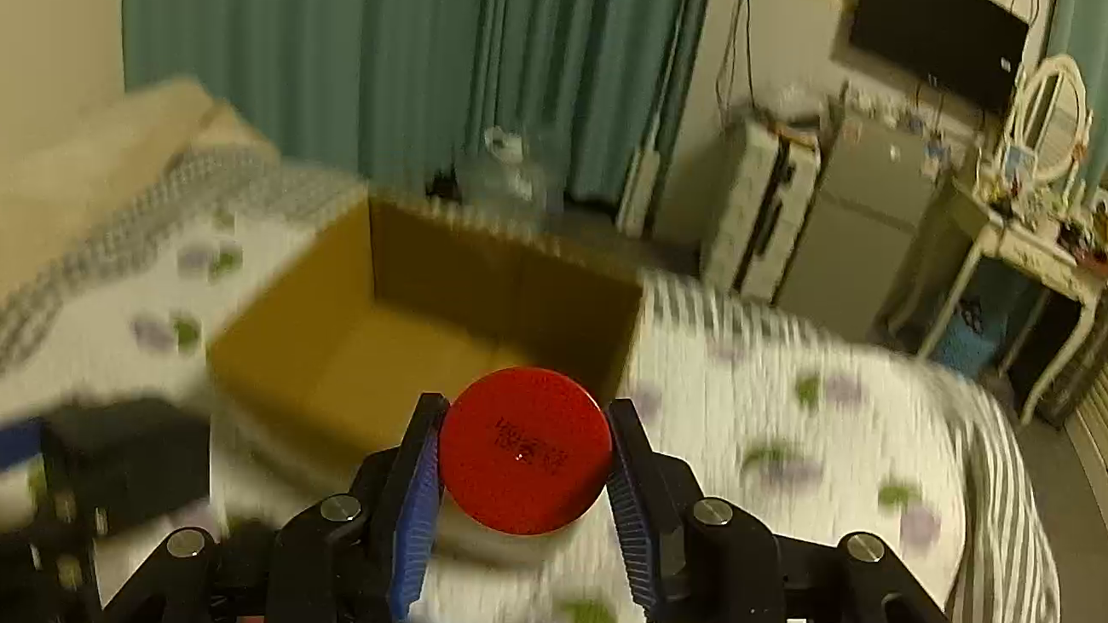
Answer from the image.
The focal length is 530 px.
1. With zero at the image's left edge, would a horizontal ruler reading at the adapter at (118, 460) exceed one at the red-lidded jar at (525, 462)?
No.
2. Suppose the picture is shown in a mirror. Does the adapter at (118, 460) then appear on the right?
Yes.
